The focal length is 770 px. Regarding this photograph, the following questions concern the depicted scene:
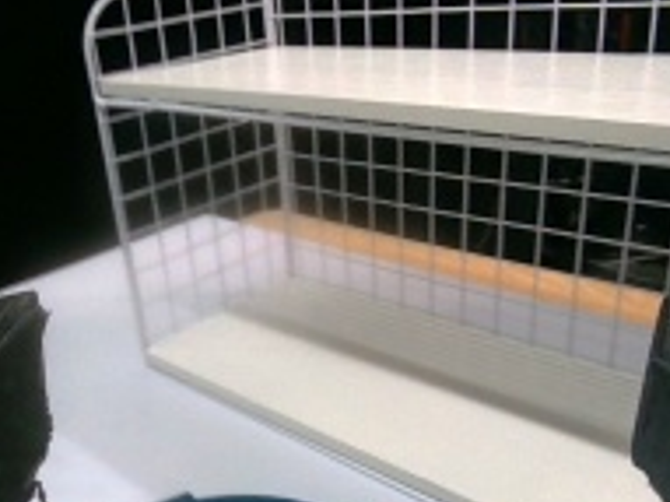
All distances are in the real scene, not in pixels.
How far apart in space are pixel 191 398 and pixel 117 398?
0.05 metres

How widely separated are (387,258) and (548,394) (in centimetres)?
24.9

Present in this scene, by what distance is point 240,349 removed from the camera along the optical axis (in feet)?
1.70

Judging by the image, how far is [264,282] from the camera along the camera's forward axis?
626 millimetres

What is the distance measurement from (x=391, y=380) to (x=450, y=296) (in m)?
0.14

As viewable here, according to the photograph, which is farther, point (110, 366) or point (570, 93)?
point (110, 366)

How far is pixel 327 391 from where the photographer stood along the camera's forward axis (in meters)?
0.46

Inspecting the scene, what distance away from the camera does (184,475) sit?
412 millimetres

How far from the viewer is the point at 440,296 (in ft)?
1.93

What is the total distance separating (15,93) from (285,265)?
33.64 inches

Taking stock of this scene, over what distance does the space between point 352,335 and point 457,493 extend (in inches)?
7.05

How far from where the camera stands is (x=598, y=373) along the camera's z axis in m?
0.47

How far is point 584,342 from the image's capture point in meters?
0.51

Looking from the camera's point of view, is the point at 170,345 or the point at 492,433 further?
the point at 170,345

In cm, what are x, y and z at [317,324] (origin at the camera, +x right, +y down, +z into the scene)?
(-1.4, 5.4, 55.0)

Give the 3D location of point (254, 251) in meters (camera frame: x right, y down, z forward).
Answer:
(-0.075, 0.001, 0.701)

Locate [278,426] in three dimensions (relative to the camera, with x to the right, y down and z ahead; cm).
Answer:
(-3.4, 10.4, 44.6)

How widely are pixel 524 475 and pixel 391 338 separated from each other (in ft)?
0.53

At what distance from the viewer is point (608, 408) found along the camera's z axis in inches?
17.00

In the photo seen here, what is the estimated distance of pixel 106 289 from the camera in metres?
0.66

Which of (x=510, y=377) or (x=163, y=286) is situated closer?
(x=510, y=377)

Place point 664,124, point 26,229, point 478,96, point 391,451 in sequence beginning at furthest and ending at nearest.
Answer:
point 26,229 → point 391,451 → point 478,96 → point 664,124

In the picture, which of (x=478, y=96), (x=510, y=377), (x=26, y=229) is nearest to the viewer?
(x=478, y=96)
